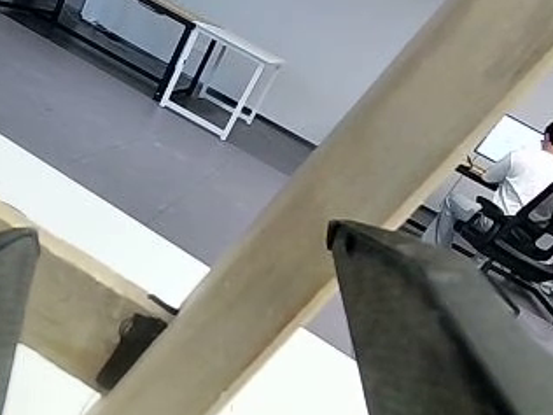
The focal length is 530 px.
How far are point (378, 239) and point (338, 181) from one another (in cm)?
2.7

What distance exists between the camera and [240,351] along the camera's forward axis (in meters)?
0.115

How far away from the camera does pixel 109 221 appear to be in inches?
18.38

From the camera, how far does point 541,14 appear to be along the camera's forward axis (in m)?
0.103

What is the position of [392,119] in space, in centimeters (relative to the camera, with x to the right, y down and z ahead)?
(2.3, -1.8, 11.1)

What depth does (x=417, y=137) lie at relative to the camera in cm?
10.9

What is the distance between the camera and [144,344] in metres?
0.125

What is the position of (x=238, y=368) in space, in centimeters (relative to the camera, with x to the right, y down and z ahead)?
(-0.8, 3.4, 11.5)

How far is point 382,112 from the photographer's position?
0.367 feet

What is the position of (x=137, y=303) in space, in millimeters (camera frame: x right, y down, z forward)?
(-33, 23, 125)

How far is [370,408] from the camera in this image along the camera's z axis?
9.1cm

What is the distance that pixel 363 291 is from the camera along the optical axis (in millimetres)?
91

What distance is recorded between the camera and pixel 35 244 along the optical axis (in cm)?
9.3
